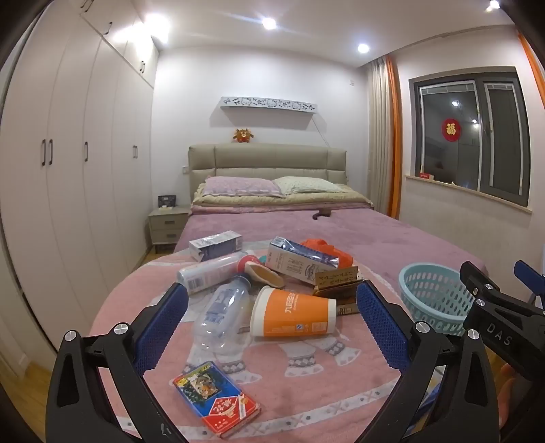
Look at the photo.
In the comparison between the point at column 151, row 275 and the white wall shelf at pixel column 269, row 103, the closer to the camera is the point at column 151, row 275.
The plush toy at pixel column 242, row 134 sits 7.2 feet from the camera.
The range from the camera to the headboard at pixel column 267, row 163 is 7.4 feet.
